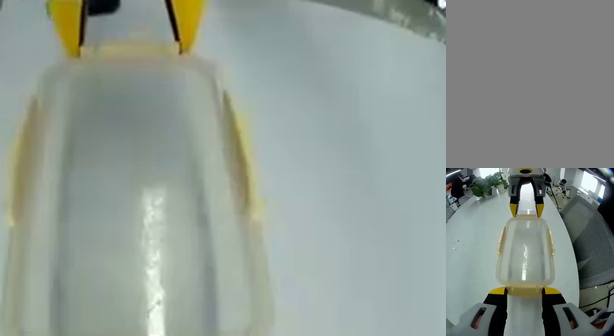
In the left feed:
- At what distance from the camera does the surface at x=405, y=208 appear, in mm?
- The surface at x=405, y=208 sits about 316 mm away.
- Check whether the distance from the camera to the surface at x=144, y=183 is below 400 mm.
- Yes
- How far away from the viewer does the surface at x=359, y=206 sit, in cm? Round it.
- The depth is 30 cm.
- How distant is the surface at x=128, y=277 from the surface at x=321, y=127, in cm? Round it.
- That's roughly 26 cm.
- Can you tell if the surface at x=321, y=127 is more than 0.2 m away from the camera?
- Yes
